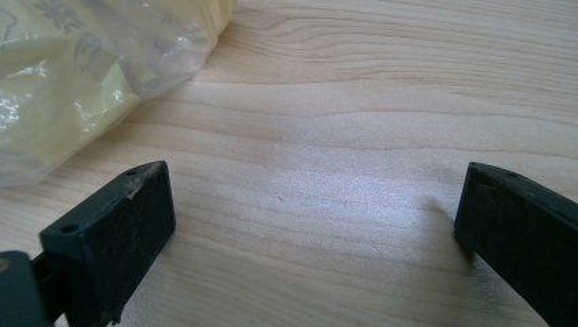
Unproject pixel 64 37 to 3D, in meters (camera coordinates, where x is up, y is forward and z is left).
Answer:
(0.035, 0.082, 0.062)

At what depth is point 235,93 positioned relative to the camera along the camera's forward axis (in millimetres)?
120

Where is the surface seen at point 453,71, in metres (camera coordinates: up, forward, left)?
(0.039, 0.125, -0.070)

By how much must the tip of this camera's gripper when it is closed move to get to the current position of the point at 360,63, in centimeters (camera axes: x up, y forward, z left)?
(4.9, 1.4, -2.2)

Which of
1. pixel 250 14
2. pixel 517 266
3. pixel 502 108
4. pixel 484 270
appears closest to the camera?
pixel 517 266

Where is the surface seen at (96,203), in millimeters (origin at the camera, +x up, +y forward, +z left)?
(-9, 64, 42)

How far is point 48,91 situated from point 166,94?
0.041 meters

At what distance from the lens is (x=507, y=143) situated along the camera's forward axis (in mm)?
110

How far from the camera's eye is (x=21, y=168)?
9.0cm

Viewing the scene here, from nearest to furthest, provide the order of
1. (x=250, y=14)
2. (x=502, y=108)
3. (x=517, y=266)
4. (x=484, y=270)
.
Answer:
(x=517, y=266) → (x=484, y=270) → (x=502, y=108) → (x=250, y=14)

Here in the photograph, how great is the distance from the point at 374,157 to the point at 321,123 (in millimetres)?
24

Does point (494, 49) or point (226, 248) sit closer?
point (226, 248)

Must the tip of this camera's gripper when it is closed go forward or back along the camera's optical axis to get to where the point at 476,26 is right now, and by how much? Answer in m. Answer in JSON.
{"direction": "forward", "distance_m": 0.024}

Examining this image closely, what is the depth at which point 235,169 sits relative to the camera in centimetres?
10.6

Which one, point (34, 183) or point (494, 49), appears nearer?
point (34, 183)

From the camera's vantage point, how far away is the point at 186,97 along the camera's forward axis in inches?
4.70

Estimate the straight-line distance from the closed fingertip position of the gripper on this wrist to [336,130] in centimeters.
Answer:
2.1

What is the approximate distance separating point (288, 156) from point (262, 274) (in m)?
0.041

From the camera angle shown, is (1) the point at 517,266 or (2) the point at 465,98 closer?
(1) the point at 517,266

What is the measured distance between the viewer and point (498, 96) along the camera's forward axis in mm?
119

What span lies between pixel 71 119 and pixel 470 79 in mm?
149

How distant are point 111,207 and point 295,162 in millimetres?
61

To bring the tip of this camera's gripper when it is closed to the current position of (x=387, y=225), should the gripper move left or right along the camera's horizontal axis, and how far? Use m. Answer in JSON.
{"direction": "right", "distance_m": 0.024}

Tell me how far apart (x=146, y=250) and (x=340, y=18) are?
12.6 cm

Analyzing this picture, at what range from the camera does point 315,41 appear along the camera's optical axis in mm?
132

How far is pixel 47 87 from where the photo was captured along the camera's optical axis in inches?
3.32

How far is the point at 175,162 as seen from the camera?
107mm
